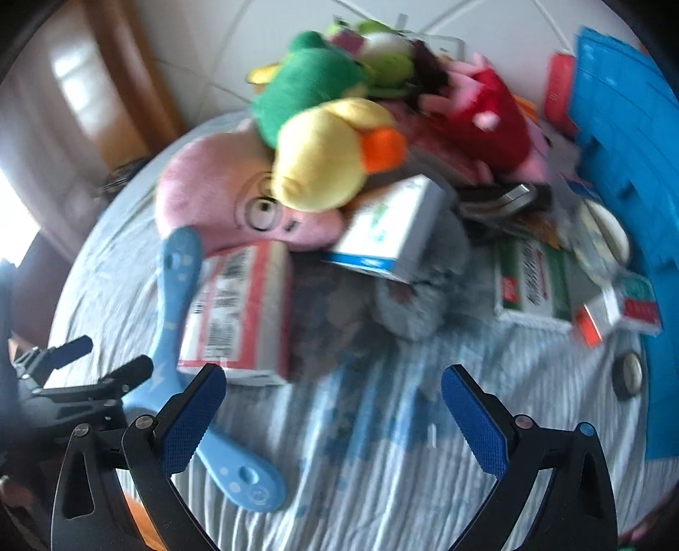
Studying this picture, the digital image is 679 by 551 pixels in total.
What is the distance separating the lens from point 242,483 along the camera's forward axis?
0.158 meters

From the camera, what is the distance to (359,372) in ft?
0.671

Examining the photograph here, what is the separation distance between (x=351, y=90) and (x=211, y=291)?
21.1cm

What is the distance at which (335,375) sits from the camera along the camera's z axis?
20.6 centimetres

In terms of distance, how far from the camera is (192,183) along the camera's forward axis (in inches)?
8.34

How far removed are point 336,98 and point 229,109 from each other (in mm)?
735

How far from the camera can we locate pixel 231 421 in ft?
0.641

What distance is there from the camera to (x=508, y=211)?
198 millimetres

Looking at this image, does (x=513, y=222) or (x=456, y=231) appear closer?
(x=456, y=231)

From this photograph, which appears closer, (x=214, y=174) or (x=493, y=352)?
(x=493, y=352)

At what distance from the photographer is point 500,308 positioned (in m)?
0.197

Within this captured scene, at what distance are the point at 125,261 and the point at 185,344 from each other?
28.7 cm

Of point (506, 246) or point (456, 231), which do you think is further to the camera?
point (506, 246)

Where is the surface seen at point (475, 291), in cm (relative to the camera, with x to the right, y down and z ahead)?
(13.3, 0.1, 22.3)

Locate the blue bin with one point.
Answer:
[628, 140]

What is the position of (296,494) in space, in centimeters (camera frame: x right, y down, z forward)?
(-3.0, 16.1, 15.8)

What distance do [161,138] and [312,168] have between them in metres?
0.874

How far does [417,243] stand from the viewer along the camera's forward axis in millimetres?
155
